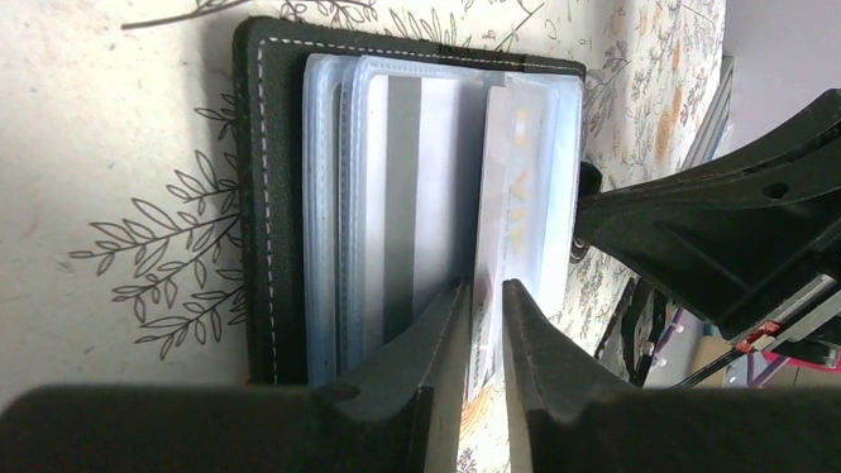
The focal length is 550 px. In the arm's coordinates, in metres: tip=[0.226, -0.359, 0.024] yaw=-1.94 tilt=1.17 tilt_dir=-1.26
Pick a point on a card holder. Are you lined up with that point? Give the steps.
Card holder: pixel (276, 43)
Where the gripper would land if it went straight down: (435, 274)
Offset right in the picture ≈ -0.056 m
Offset up in the picture ≈ 0.061 m
Picture right, in the arm's axes = (cos(yaw), sin(yaw)) = (cos(-1.94), sin(-1.94)) = (-0.361, -0.933)
Picture up, in the arm's axes = (-sin(yaw), cos(yaw)) = (0.933, -0.361)
Move = offset right × picture right + offset up × picture up = -0.056 × (-0.361, -0.933) + 0.061 × (0.933, -0.361) = (0.077, 0.030) m
New position = tip + move = (0.226, -0.359) + (0.077, 0.030) = (0.303, -0.329) m
Distance to move = √(0.077² + 0.030²) = 0.083 m
Lined up (within 0.02 m)? 0.083 ≥ 0.02, so no
